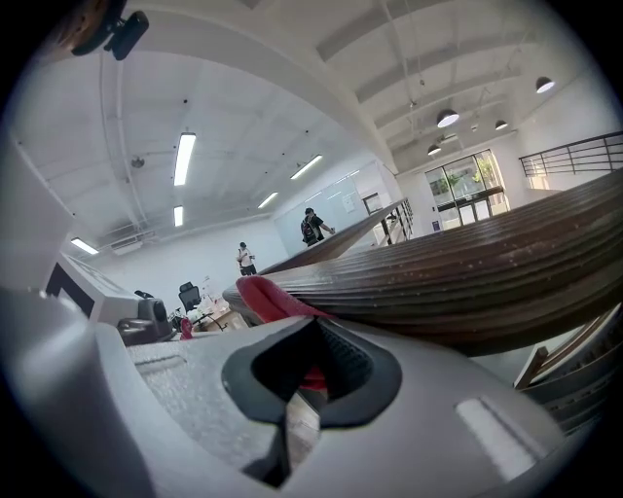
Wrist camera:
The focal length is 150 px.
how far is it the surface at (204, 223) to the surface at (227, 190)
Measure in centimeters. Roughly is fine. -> 139 cm.
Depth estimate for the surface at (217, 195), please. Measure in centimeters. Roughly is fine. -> 451 cm.
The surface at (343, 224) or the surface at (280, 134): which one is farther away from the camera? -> The surface at (343, 224).
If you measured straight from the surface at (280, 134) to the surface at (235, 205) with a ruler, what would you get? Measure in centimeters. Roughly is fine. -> 340 cm.
